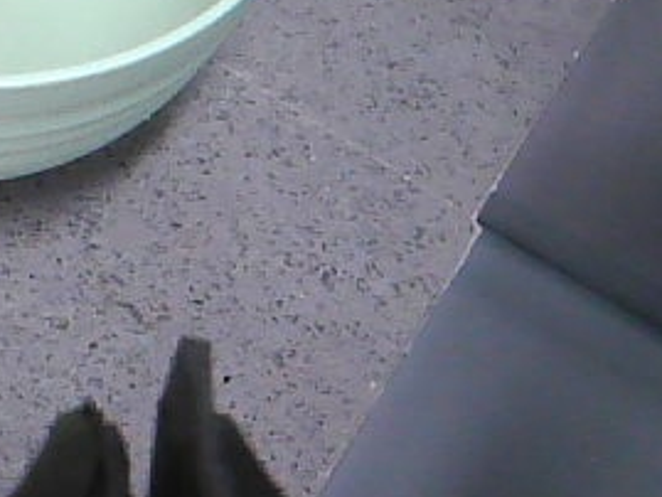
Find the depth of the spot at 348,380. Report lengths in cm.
35.6

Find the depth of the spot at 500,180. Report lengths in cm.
41.8

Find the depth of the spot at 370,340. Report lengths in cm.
36.5

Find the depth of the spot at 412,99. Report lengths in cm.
42.3

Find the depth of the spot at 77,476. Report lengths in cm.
10.0

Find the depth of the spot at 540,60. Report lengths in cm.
45.1

